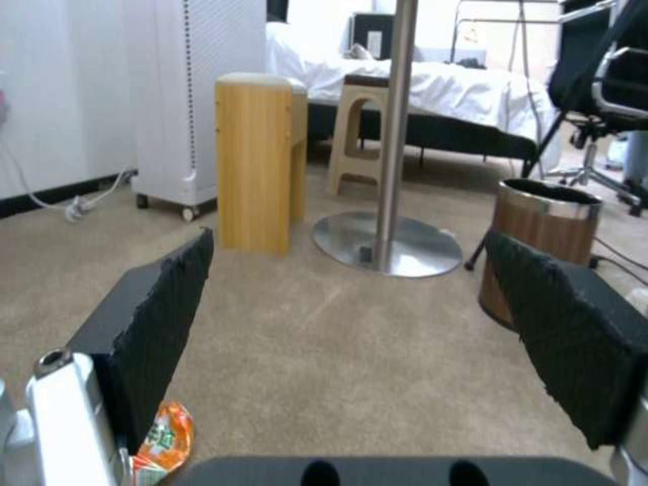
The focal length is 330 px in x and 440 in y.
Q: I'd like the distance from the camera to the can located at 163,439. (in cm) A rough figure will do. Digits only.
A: 46
